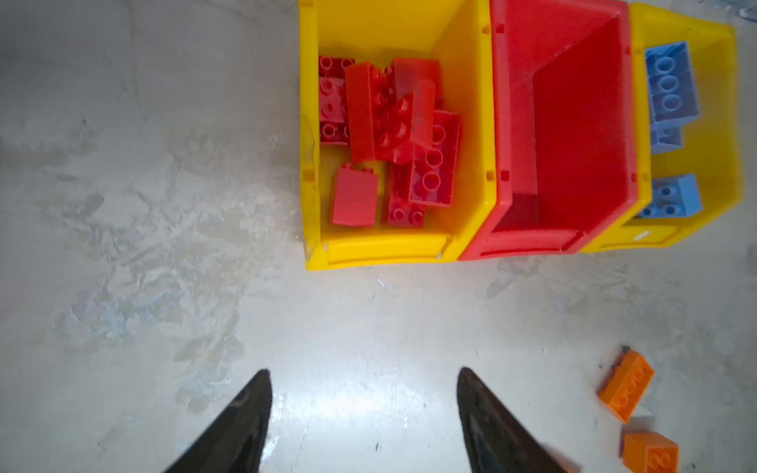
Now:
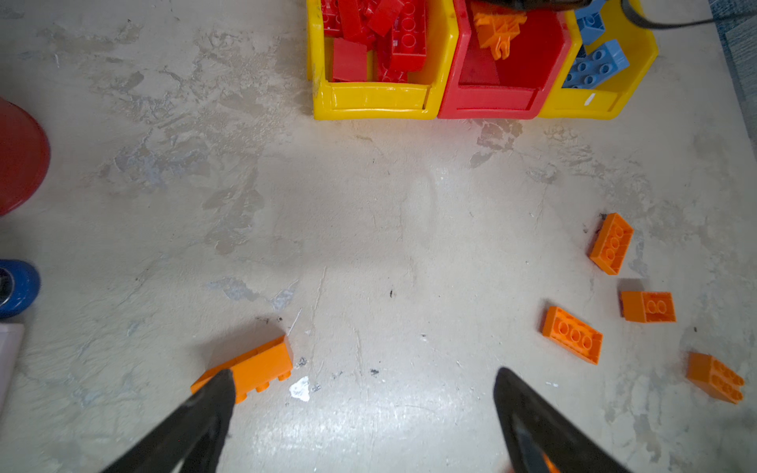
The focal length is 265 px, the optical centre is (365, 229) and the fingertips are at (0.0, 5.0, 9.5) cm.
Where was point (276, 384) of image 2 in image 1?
out of view
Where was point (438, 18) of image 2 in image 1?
[472, 171]
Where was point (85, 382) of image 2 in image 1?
out of view
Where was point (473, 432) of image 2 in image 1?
out of view
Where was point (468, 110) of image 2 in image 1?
[495, 253]
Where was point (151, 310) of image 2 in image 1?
out of view
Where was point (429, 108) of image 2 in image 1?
[448, 255]
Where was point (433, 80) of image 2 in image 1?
[457, 233]
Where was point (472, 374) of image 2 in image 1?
out of view
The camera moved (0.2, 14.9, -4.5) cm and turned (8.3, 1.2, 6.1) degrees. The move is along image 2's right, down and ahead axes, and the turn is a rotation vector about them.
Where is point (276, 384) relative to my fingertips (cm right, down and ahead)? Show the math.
Match in image 1: out of view, so can't triangulate
Depth ≈ 21.2 cm
Right of the camera ≈ -7.2 cm
Down from the camera ≈ 11.6 cm
From the fingertips = (right, down, depth) - fingertips = (-7.2, 11.6, 21.2) - (0.0, 5.0, 9.5) = (-7.2, 6.6, 11.7) cm
Is that point where the fingertips would close? no
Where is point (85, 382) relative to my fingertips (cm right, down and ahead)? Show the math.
Match in image 1: out of view, so can't triangulate
Depth ≈ 18.5 cm
Right of the camera ≈ -19.6 cm
Down from the camera ≈ 10.1 cm
From the fingertips = (right, down, depth) - fingertips = (-19.6, 10.1, 18.5) - (0.0, 5.0, 9.5) = (-19.6, 5.1, 9.0) cm
Is that point where the fingertips would close? no
